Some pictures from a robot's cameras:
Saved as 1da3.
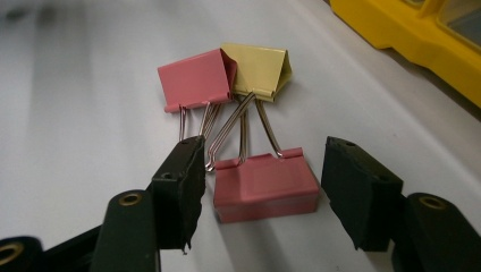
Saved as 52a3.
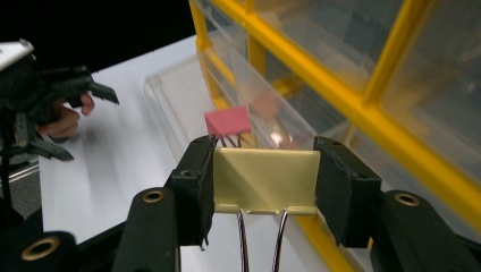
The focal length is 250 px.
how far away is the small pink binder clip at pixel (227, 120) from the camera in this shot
Its depth is about 9.5 in.

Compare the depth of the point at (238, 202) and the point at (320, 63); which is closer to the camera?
The point at (238, 202) is in front.

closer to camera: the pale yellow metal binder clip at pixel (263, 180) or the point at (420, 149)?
Looks like the pale yellow metal binder clip at pixel (263, 180).

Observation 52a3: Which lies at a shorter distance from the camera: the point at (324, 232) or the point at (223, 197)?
The point at (223, 197) sits closer.

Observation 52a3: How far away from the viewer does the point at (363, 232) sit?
2.8 in.

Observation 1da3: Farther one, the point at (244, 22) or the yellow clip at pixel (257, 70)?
The point at (244, 22) is farther.

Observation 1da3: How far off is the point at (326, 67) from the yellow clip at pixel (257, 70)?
About 2.0 in apart.

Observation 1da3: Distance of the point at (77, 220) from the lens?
About 4.8 in.

